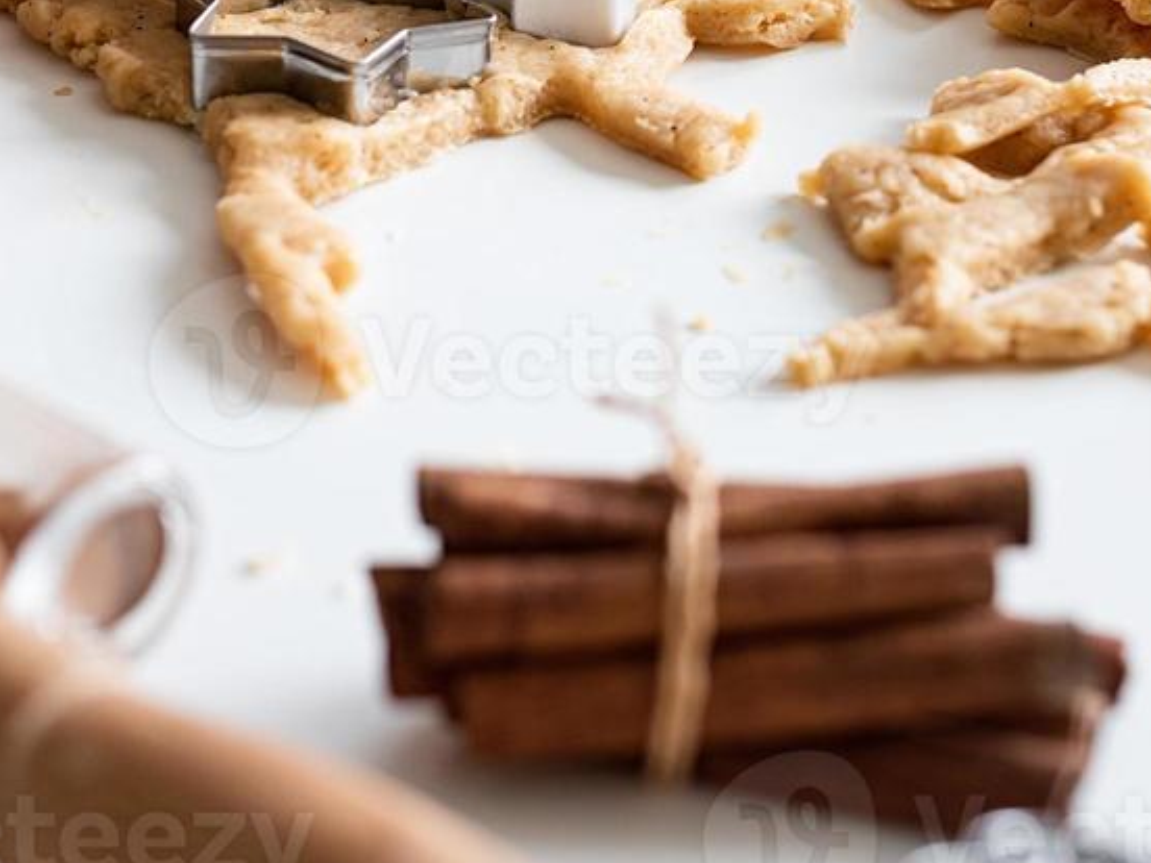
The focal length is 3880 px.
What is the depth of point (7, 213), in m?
0.607
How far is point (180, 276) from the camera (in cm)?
59.3
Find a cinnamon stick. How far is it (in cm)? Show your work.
Location: (797, 684)
Edges: (459, 722), (1120, 653)
Apparent span = sqrt((1120 - 459)^2 + (722 - 653)^2) = 665 px
True span: about 8.3 cm
Distance from the camera = focal length * true span / apparent span = 3880 * 8.3 / 665 = 48.4 cm
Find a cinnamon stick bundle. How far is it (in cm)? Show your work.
Location: (780, 638)
Edges: (370, 578), (1118, 688)
Apparent span = sqrt((1118 - 370)^2 + (688 - 578)^2) = 756 px
True span: about 9.5 cm
Distance from the camera = focal length * true span / apparent span = 3880 * 9.5 / 756 = 48.8 cm
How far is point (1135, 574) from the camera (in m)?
0.532
